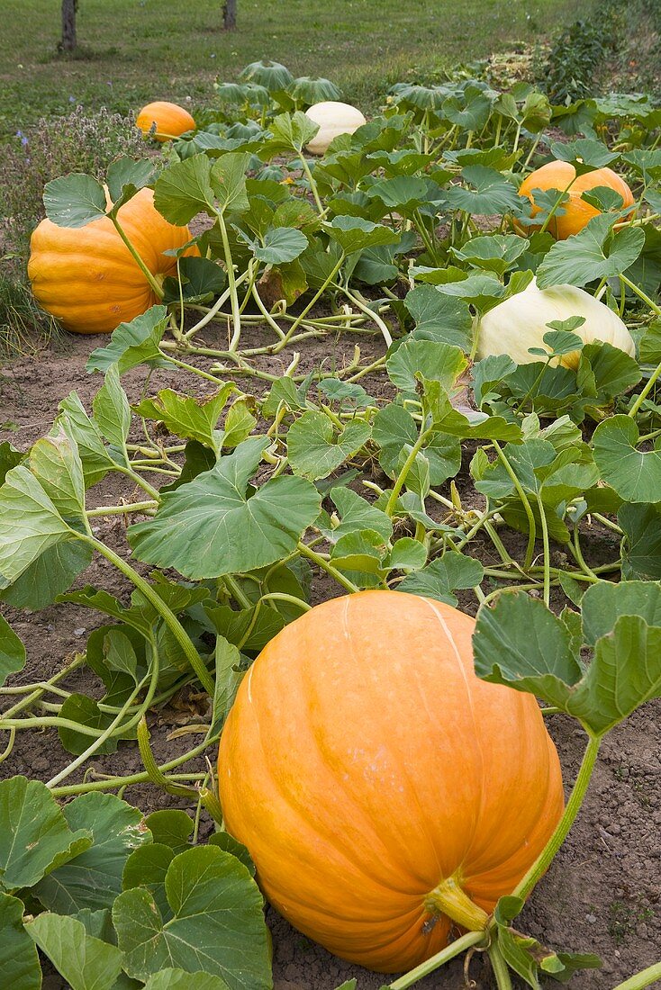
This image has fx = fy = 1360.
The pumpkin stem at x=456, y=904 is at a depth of 1.78 m.
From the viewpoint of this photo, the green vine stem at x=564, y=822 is 1.72 m away.
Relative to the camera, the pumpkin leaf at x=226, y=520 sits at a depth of 2.00 m.
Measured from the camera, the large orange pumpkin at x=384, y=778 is 1.79 m away.
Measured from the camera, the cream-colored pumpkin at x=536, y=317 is 3.18 m away.
